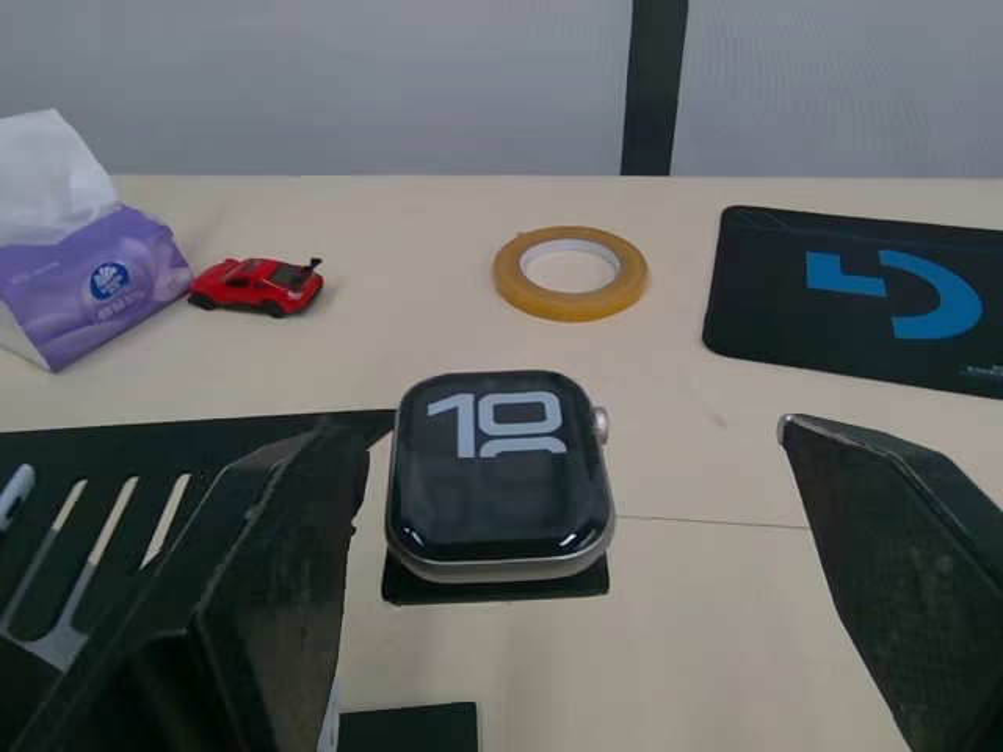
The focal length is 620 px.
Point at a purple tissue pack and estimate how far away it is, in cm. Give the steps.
Pixel: (85, 289)
Opposite edges: (70, 234), (106, 340)
Apparent size = sqrt((106 - 70)^2 + (340 - 234)^2) = 112 px
Actual size: about 7.4 cm
Distance from the camera = focal length * actual size / apparent size = 620 * 7.4 / 112 = 41.0 cm
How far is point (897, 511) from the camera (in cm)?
7.2
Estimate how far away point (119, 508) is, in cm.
11.7
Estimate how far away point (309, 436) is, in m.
0.089
